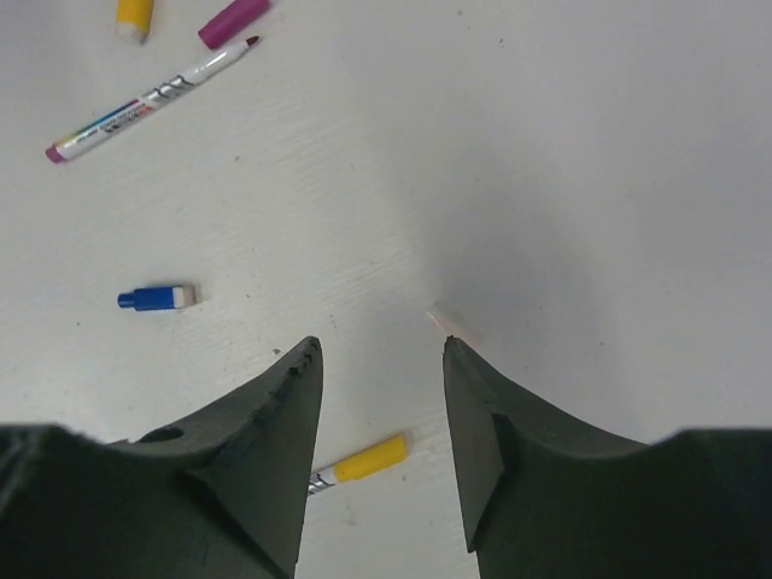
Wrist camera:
Which direction, right or left, would you tug the purple cap seen at [212, 36] to get it farther from the middle of the image? Answer: left
If this image were rotated a full 360 degrees, on which side of the yellow cap seen at [390, 452] would the purple cap seen at [212, 36] be, left or right? Answer: left
